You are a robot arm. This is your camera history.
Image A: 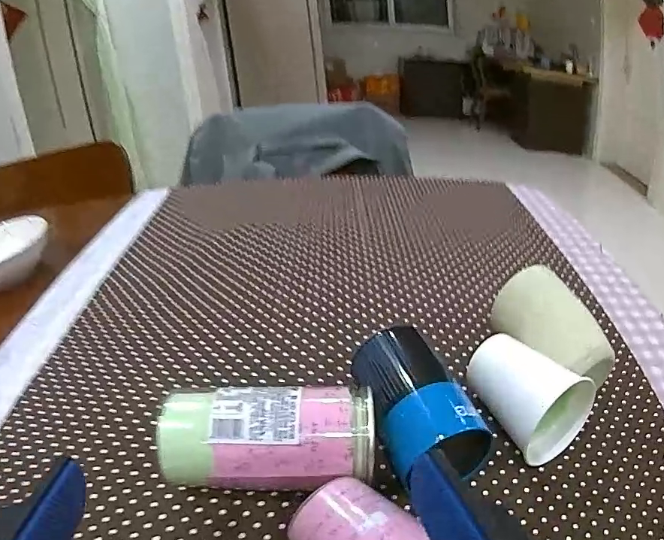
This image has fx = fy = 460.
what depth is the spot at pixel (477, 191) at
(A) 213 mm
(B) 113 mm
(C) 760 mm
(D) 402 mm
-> C
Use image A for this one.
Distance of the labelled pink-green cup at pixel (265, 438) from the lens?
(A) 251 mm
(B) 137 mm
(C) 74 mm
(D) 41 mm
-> A
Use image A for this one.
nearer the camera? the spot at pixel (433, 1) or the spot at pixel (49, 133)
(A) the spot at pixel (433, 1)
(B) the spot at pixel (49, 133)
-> B
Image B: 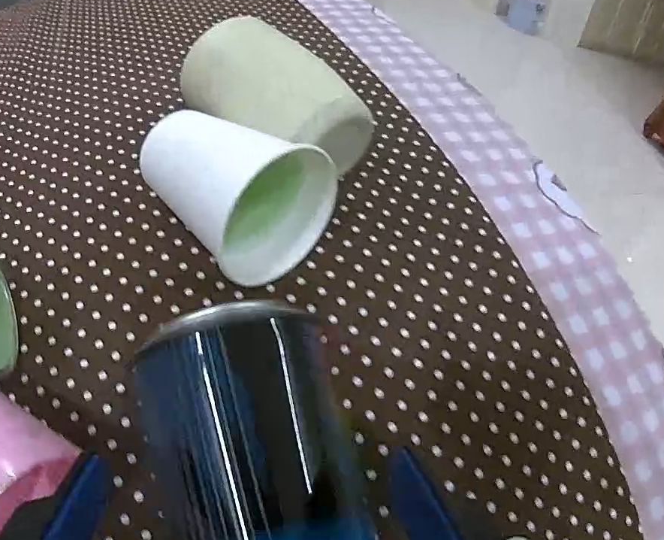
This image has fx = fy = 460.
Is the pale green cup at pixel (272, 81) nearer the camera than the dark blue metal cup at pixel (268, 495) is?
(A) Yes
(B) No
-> B
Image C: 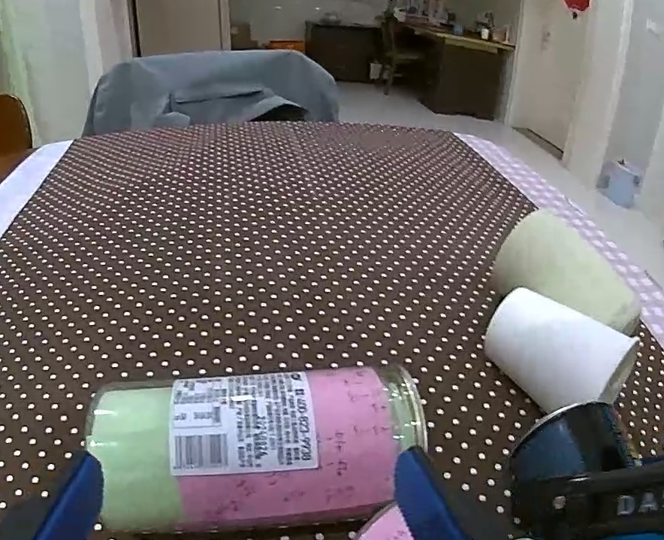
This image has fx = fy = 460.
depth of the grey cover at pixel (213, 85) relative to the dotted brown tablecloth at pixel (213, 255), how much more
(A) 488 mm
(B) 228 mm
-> A
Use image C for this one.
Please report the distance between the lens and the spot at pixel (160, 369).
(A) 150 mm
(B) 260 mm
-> B
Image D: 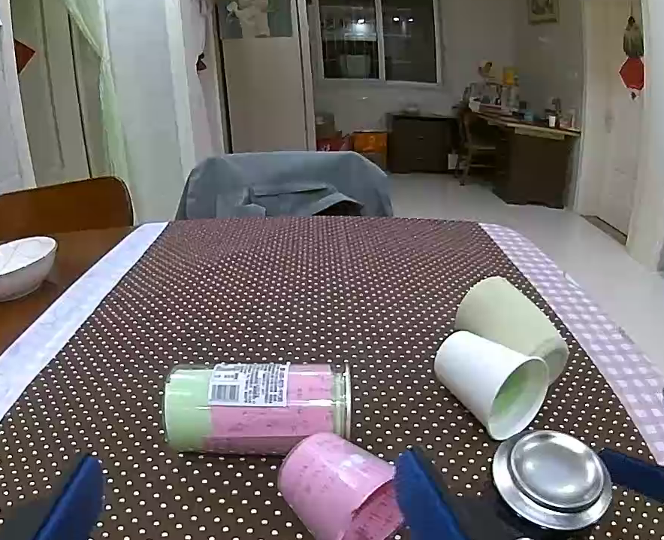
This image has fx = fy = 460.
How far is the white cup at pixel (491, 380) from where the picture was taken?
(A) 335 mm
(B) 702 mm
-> A
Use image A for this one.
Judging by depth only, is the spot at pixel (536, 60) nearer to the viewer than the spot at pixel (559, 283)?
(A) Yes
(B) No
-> B
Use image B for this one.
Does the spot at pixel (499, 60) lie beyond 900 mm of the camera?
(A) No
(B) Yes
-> B
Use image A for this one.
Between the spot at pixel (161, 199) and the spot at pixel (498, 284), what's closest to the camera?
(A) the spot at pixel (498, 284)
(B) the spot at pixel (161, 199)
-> A
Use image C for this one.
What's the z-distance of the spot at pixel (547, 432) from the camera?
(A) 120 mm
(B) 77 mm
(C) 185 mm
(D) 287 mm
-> C
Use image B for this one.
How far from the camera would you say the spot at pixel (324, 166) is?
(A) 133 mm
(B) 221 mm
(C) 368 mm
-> B
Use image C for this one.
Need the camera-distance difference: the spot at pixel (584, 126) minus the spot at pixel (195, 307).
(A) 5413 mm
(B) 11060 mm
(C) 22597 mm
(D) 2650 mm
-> D
